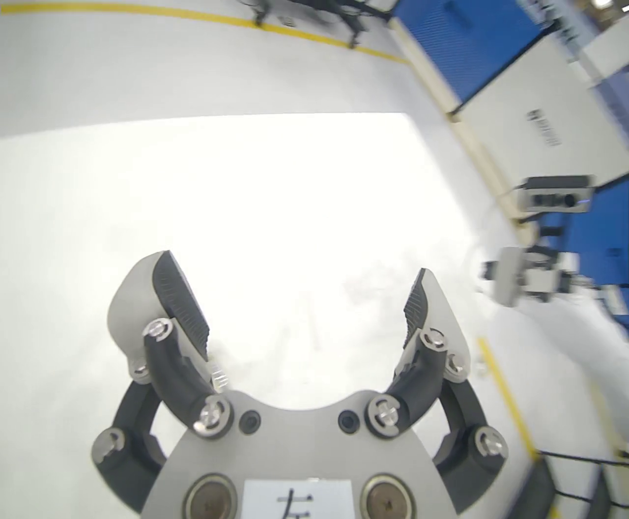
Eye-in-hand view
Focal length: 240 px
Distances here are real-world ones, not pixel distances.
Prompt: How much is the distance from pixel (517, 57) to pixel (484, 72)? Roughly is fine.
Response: 30 cm.

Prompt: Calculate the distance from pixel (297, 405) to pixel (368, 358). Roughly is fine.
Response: 13 cm.

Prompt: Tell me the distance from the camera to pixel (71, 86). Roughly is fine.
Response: 93 cm.

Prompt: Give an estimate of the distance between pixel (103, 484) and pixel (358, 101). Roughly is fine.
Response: 228 cm.

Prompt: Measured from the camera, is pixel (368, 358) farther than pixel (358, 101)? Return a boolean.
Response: False

